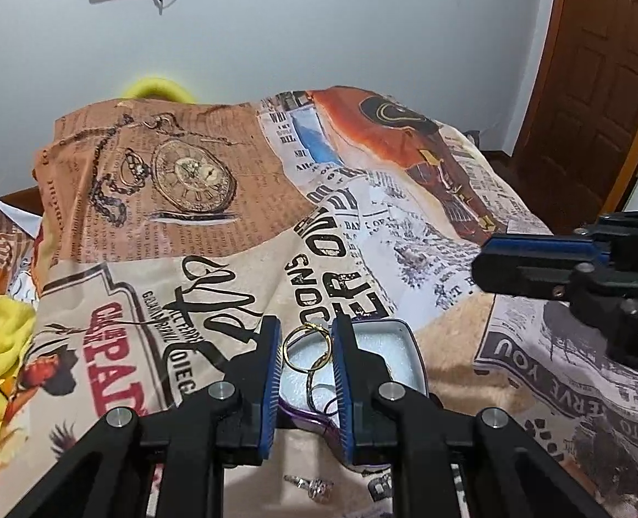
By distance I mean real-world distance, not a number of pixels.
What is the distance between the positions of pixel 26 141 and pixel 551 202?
2721 millimetres

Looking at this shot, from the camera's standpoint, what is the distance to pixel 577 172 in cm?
149.2

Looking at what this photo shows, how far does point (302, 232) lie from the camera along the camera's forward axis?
0.349 meters

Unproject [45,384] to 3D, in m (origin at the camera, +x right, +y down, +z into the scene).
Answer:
(-0.192, 0.093, 0.169)

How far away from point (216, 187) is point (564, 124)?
2.008 metres

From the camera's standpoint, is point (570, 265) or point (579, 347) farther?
point (579, 347)

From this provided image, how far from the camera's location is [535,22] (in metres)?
1.364

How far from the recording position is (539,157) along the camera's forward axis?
5.672ft

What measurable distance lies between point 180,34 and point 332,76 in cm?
64.8

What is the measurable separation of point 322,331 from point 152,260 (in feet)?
0.792

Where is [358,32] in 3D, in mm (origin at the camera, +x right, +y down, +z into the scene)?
(173, -933, 1164)

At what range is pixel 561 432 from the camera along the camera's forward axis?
164 millimetres

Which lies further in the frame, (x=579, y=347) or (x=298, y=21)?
(x=298, y=21)

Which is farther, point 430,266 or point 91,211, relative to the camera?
point 91,211

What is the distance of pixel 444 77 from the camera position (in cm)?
145.9

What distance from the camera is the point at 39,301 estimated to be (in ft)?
0.935

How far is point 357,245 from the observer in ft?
1.127

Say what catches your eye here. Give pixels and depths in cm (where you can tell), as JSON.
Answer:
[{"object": "wooden door", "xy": [604, 40]}, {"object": "silver ring", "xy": [314, 483]}, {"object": "gold ring", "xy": [305, 348]}, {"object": "newspaper-print blanket", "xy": [207, 240], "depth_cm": 40.6}, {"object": "purple heart-shaped jewelry box", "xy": [403, 346], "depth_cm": 22.1}]
